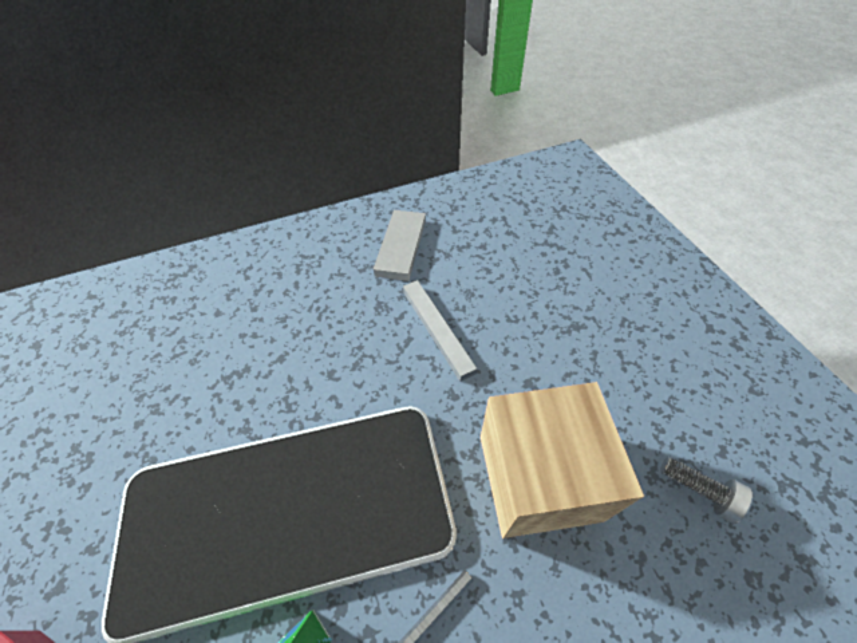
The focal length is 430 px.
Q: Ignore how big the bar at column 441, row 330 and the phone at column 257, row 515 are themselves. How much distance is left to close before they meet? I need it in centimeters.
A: 3 cm
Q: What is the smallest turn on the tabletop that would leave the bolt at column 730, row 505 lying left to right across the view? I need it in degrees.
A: 34°
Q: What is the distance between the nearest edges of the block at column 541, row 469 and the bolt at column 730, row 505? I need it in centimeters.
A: 3 cm
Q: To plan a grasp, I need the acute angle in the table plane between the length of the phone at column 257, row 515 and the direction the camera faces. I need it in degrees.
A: 79°
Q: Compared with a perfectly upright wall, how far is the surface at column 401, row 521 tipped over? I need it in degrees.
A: 90°
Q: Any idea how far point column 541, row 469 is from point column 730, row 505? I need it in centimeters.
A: 10 cm
